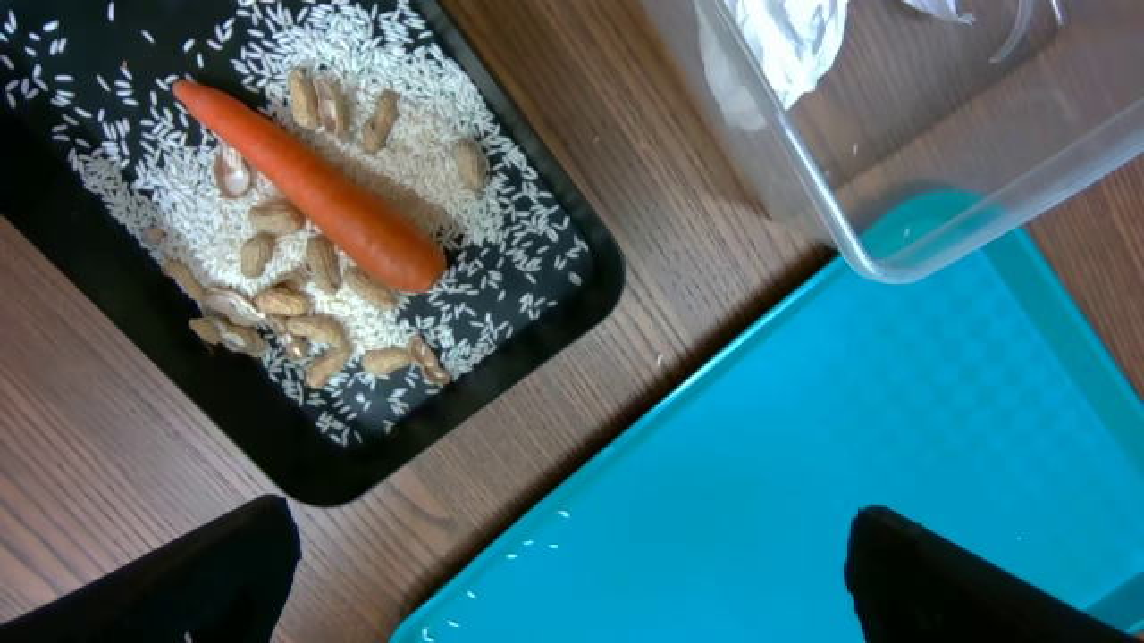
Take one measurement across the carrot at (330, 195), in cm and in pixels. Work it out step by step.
True size ≈ 12.5 cm
Endpoints: (209, 87), (431, 284)
Apparent size = √((431 - 209)² + (284 - 87)²) = 297 px
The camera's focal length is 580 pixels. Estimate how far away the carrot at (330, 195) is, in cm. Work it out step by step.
Depth = focal length · true size / apparent size = 580 · 12.5 / 297 = 24.4 cm
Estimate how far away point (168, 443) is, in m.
0.297
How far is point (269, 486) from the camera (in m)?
0.306
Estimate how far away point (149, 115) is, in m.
0.253
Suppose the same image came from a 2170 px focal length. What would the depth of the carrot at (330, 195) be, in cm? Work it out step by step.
Depth = focal length · true size / apparent size = 2170 · 12.5 / 297 = 91.3 cm
